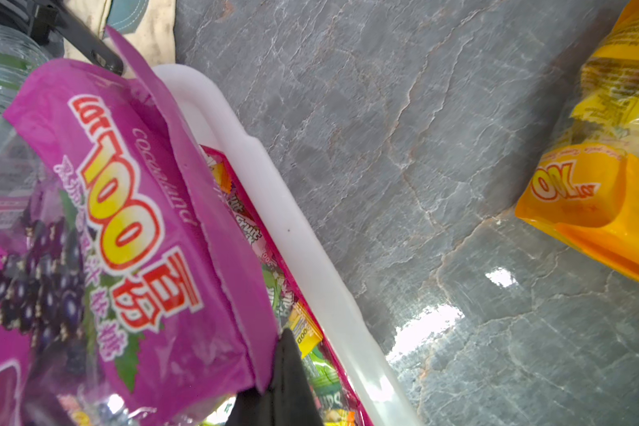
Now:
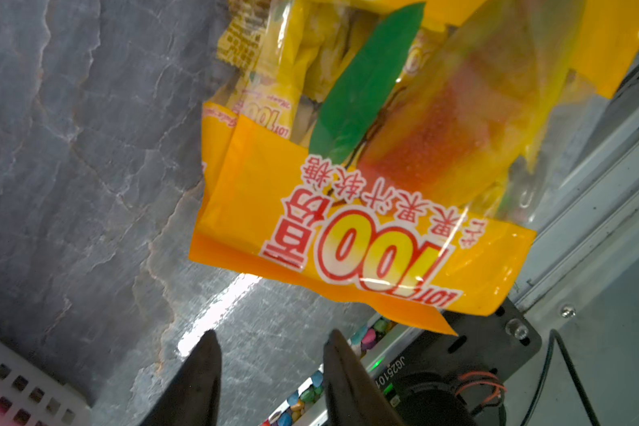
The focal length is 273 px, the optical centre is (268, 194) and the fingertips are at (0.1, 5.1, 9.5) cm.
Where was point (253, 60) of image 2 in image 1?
[620, 119]
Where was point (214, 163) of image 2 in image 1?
[609, 183]
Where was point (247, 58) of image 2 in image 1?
[613, 117]
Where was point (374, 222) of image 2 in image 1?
out of view
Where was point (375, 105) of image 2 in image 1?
out of view
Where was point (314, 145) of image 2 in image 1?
out of view
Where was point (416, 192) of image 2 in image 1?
out of view
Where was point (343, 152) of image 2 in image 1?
out of view
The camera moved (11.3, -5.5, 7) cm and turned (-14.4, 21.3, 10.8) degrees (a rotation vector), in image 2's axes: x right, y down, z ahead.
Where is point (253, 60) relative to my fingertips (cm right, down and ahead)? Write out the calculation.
Same point in image 1: (620, 119)
Lens distortion: small
With the camera's turn undone = (620, 119) rotated by (14.4, -21.3, -10.8) degrees = (434, 29)
Disparity in x = 434 - 253 = 181 px
Pixels from centre = 434 - 268 = 166 px
Depth = (focal length * move right - pixels from centre * move ahead) / disparity = (273 * 11.3 - 166 * 7) / 181 = (3084.9 - 1162) / 181 = 1922.9 / 181 = 10.6 cm
Right of the camera ≈ -0.6 cm
Down from the camera ≈ -4.8 cm
Offset = (right, down, depth) - fingertips = (-0.6, -4.8, 10.6) - (0.1, 5.1, 9.5) = (-0.7, -9.9, 1.1) cm
Between the fingers? no
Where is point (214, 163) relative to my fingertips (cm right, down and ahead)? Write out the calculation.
Same point in image 1: (609, 183)
Lens distortion: small
With the camera's turn undone = (609, 183) rotated by (14.4, -21.3, -10.8) degrees = (426, 84)
Disparity in x = 426 - 214 = 212 px
Pixels from centre = 426 - 268 = 158 px
Depth = (focal length * move right - pixels from centre * move ahead) / disparity = (273 * 11.3 - 158 * 7) / 212 = (3084.9 - 1106) / 212 = 1978.9 / 212 = 9.3 cm
Right of the camera = (x - centre x) * depth / focal length = (214 - 268) * 9.3 / 273 = -1.8 cm
Down from the camera = (y - centre y) * depth / focal length = (163 - 194) * 9.3 / 273 = -1.1 cm
Offset = (right, down, depth) - fingertips = (-1.8, -1.1, 9.3) - (0.1, 5.1, 9.5) = (-1.9, -6.2, -0.2) cm
Between the fingers? no
